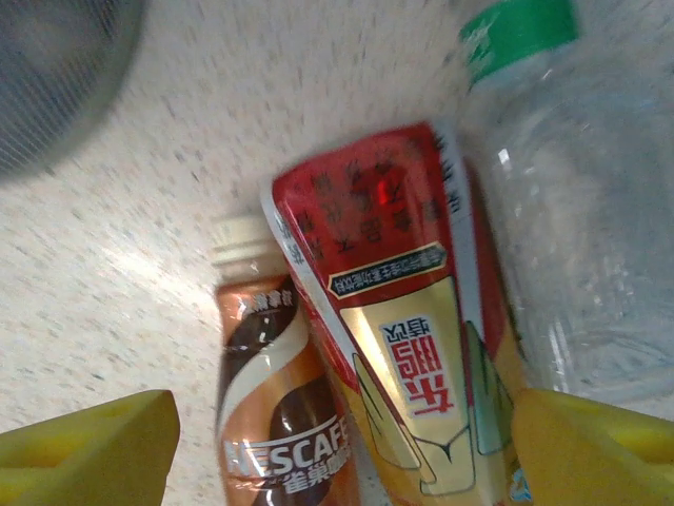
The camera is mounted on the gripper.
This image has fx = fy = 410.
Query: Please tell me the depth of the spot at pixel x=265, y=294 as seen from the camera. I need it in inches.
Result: 6.5 in
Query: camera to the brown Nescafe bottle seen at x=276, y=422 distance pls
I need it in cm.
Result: 15.3 cm
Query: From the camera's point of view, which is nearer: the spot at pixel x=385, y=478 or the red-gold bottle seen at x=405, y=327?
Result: The red-gold bottle seen at x=405, y=327
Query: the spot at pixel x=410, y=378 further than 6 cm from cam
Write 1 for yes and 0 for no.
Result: 1
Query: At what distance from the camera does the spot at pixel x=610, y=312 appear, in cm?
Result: 17.9 cm
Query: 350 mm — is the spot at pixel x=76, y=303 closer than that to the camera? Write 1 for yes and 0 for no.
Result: 1
